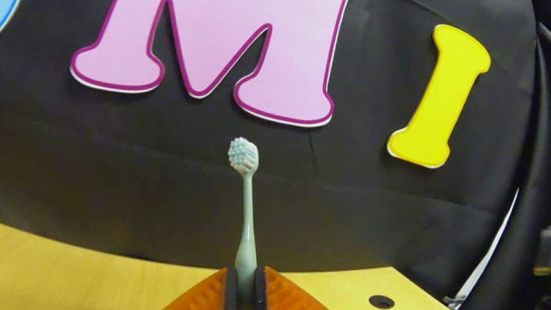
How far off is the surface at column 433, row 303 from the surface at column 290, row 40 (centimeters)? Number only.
65.1
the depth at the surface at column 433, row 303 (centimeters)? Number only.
49.3
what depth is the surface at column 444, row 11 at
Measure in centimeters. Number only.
43.8
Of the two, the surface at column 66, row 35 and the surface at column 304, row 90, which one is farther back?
surface at column 304, row 90
